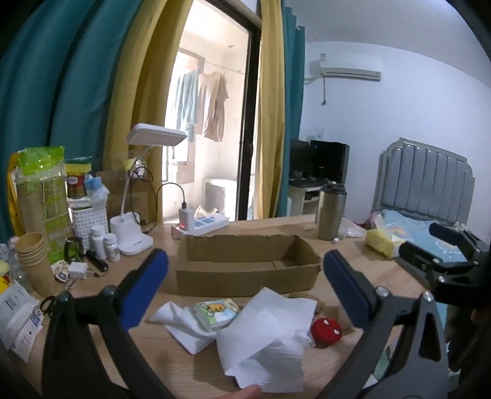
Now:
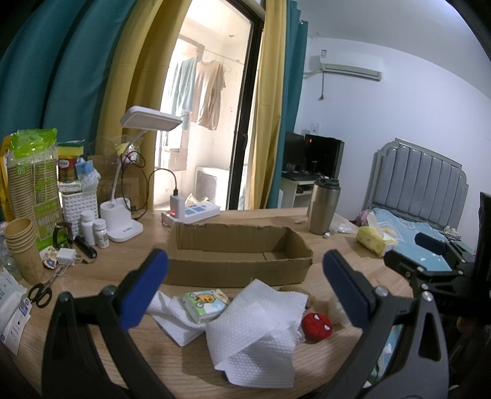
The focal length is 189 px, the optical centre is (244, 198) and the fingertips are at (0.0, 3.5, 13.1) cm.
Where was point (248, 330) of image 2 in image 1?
[258, 337]
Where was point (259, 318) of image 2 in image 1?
[269, 325]
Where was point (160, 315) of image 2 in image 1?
[172, 325]
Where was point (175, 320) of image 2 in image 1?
[186, 329]
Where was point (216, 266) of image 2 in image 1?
[226, 276]
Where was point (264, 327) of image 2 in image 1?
[274, 333]
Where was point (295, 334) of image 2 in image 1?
[304, 339]
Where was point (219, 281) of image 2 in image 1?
[229, 291]
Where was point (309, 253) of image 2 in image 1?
[317, 259]
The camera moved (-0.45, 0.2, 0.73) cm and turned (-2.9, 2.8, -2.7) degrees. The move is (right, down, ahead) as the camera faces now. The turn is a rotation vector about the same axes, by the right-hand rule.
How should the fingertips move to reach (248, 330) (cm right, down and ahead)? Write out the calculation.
Same point in image 1: (258, 337)
Lens distortion: too large to triangulate
Depth by eye ≈ 16.5 cm
Right of the camera ≈ 0.5 cm
Down from the camera ≈ 14.1 cm
Offset = (right, down, depth) − fingertips = (0.5, 14.1, 16.5) − (0.0, 3.5, 13.1) = (0.5, 10.6, 3.4) cm
Between the fingers? no
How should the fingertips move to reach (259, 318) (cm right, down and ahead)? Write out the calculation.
Same point in image 1: (269, 325)
Lens distortion: too large to triangulate
Depth by eye ≈ 17.9 cm
Right of the camera ≈ 1.7 cm
Down from the camera ≈ 13.5 cm
Offset = (right, down, depth) − fingertips = (1.7, 13.5, 17.9) − (0.0, 3.5, 13.1) = (1.7, 10.0, 4.8) cm
Between the fingers? no
